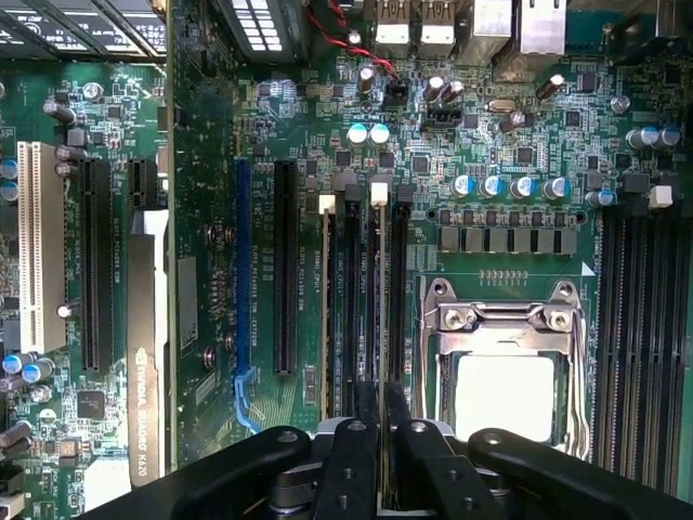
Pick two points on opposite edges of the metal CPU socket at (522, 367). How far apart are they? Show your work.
Actual size ≈ 6.5 cm
Endpoints: (439, 366), (584, 369)
Apparent size = sqrt((584 - 439)^2 + (369 - 366)^2) = 145 px
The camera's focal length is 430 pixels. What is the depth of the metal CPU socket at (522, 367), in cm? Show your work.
Depth = focal length * actual size / apparent size = 430 * 6.5 / 145 = 19.3 cm
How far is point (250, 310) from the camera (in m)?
0.187
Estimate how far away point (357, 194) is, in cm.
16.7
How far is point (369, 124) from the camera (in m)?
0.184
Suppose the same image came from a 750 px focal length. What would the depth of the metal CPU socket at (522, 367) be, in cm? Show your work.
Depth = focal length * actual size / apparent size = 750 * 6.5 / 145 = 33.6 cm
